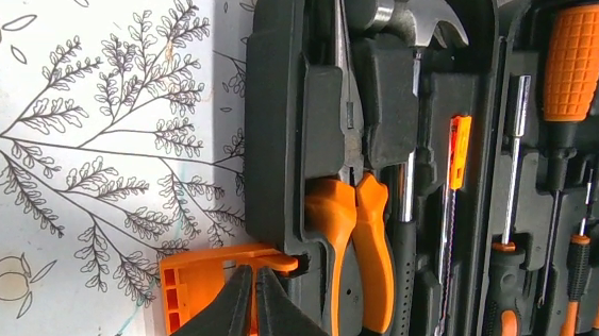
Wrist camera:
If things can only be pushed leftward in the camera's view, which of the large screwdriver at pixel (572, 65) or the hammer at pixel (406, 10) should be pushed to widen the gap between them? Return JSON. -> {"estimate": "the hammer"}
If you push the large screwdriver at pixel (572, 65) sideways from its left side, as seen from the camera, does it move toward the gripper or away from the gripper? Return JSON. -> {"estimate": "away from the gripper"}
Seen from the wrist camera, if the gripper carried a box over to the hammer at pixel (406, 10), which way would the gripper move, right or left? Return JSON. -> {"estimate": "right"}
